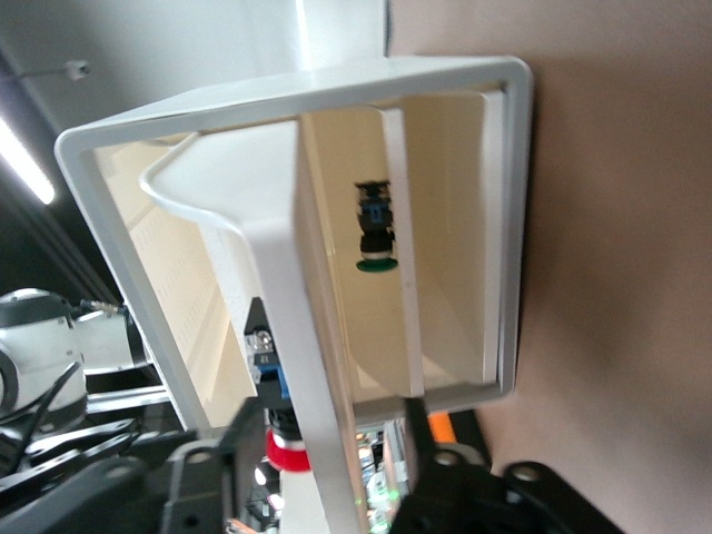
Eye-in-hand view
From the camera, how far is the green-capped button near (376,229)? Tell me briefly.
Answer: The distance between the lens and the green-capped button near (376,229) is 37.4cm.
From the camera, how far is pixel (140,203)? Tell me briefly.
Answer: The distance between the lens and pixel (140,203) is 32.9cm.
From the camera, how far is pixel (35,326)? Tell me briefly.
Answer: The distance between the lens and pixel (35,326) is 49.3cm.
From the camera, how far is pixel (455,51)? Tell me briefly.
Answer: The distance between the lens and pixel (455,51) is 41.2cm.
